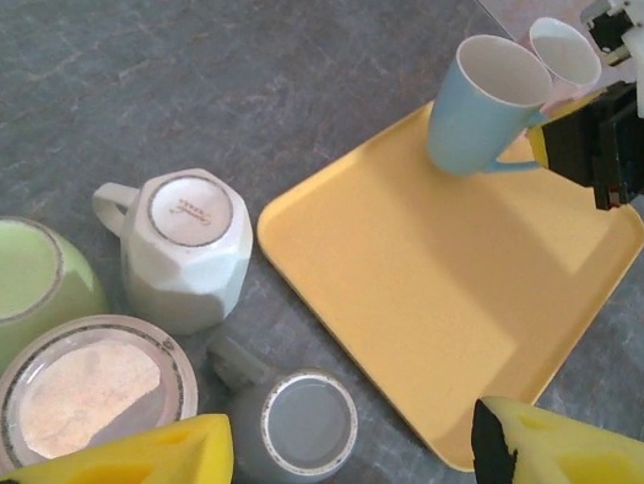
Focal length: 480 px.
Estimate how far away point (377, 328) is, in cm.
39.6
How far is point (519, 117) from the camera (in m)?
0.376
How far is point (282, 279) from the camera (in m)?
0.391
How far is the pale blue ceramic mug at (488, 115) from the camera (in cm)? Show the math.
Physical size ≈ 11.1 cm
Opposite edges: (479, 171), (502, 39)
Size in the image = √((502 − 479)² + (171 − 39)²) = 134 px
Depth = focal length × physical size ÷ size in the image = 480 × 11.1 ÷ 134 = 39.8 cm
